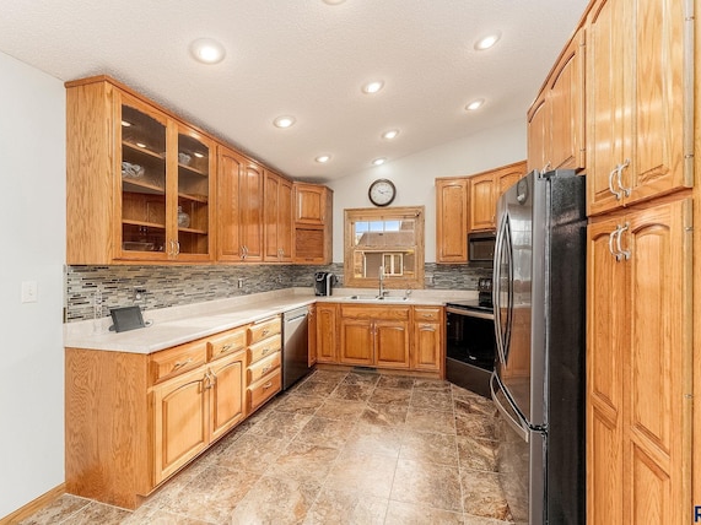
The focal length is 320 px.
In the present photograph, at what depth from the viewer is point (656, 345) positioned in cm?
87

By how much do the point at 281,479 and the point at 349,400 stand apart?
3.90 feet

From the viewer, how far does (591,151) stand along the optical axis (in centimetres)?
126

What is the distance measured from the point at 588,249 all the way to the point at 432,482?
1.57 metres

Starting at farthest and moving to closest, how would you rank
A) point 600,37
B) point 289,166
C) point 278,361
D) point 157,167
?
1. point 289,166
2. point 278,361
3. point 157,167
4. point 600,37

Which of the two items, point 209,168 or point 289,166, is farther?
point 289,166

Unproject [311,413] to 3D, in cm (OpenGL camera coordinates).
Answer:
(-34, -132, -277)

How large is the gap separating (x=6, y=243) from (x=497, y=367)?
2.77 metres

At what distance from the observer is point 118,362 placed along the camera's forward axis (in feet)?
5.72

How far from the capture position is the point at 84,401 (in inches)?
71.2

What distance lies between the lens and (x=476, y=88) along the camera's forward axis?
273 cm

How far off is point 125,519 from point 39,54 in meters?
2.39

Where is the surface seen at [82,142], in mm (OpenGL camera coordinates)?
(-1502, 672, -1816)

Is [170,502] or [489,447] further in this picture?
[489,447]

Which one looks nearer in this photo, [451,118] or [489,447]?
[489,447]

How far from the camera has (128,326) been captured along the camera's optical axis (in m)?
2.09

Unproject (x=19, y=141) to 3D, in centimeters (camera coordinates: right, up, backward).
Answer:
(-169, 62, -166)

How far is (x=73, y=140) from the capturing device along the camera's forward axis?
183 centimetres

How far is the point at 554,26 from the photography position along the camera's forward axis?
2.07m

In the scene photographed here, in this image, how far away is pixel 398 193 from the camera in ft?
13.8

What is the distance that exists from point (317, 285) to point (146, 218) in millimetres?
2510

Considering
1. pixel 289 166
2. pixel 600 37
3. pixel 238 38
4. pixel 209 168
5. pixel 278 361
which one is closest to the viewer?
pixel 600 37

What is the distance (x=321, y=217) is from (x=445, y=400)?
8.45ft
